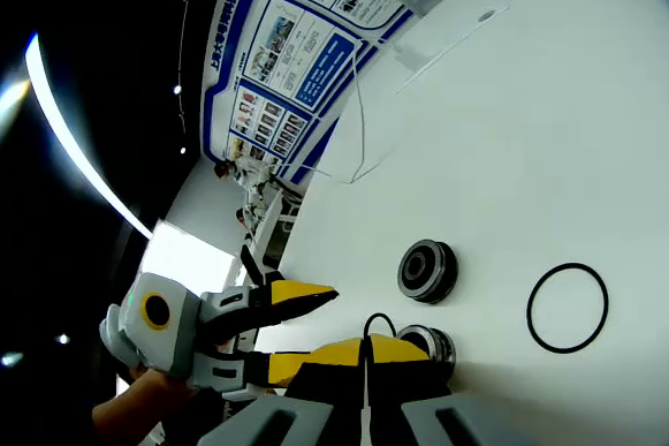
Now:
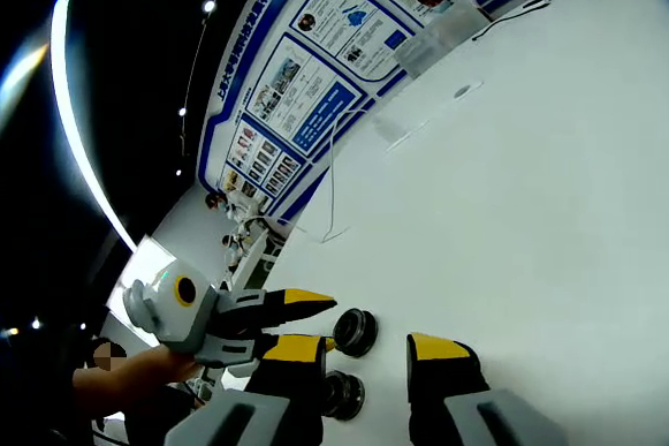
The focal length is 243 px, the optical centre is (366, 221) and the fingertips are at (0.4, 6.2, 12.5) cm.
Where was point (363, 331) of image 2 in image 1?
[444, 268]
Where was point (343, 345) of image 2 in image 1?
[418, 289]
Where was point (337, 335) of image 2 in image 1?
[409, 277]
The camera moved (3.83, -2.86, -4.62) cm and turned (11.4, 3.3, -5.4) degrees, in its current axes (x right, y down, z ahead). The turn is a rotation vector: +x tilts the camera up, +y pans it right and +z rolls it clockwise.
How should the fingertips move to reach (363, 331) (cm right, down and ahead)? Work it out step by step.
In image 1: (444, 268)
Lens distortion: small
Without the rotation = (444, 268) rotated by (-11.4, -3.3, 5.4) degrees = (426, 327)
Shift in x = 426 - 363 = 63 px
Pixels from centre = 426 - 366 = 60 px
Depth = (focal length * move right - pixels from centre * move ahead) / shift = (243 * 3.83 - 60 * (-4.62)) / 63 = (930.69 - (-277.2)) / 63 = 1207.89 / 63 = 19.2 cm
Right of the camera: about -0.3 cm
Down from the camera: about 9.3 cm
Offset = (right, down, depth) - fingertips = (-0.3, 9.3, 19.2) - (0.4, 6.2, 12.5) = (-0.7, 3.1, 6.7) cm
Would closing now pinch that exact spot? no
